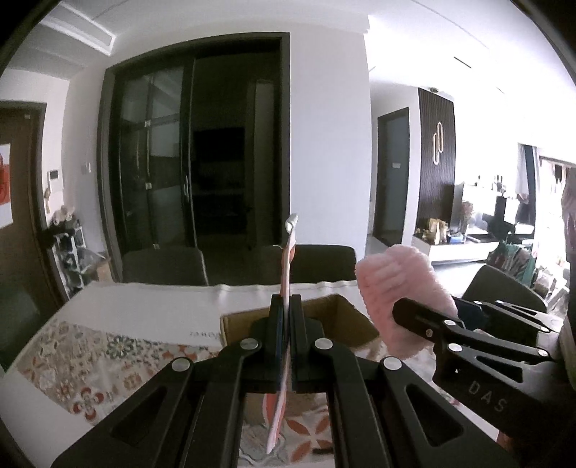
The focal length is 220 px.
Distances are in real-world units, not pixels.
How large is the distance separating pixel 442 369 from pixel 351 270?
0.765 meters

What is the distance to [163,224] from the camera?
1.607 meters

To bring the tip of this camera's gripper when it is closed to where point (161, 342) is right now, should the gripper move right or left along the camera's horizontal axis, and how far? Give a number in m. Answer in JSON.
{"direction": "left", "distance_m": 0.317}

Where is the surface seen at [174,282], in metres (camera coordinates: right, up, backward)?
(-0.421, -0.140, -0.757)

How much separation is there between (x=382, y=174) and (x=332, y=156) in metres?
2.455

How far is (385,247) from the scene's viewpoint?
3208 mm

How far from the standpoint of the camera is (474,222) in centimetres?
239.4

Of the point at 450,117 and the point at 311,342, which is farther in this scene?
the point at 450,117

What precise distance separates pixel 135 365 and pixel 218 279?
147.6 centimetres

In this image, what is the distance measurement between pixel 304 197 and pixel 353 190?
0.368m

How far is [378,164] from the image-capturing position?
3.362 metres

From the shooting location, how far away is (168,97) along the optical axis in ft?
4.118

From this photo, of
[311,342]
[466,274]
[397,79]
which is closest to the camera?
[311,342]

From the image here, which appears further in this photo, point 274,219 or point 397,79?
point 397,79

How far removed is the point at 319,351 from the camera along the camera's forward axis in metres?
0.075

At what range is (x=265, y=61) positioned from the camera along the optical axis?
1.275 meters

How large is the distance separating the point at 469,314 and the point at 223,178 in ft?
5.549

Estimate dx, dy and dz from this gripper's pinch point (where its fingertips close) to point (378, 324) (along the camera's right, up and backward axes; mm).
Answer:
(71, -26, -20)

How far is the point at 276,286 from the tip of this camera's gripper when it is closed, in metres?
0.640

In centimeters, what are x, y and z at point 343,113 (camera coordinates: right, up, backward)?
(41.0, 92.9, -132.4)

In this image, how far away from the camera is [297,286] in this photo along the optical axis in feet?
2.494

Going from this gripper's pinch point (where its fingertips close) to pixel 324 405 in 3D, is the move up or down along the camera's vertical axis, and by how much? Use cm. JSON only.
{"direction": "down", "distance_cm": 26.3}

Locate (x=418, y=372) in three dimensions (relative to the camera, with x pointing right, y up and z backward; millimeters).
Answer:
(297, -284, -367)

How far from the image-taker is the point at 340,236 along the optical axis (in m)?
1.630

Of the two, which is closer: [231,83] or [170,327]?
[170,327]

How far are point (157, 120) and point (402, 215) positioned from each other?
10.430ft

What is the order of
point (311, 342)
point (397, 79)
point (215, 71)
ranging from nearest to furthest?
point (311, 342) → point (215, 71) → point (397, 79)
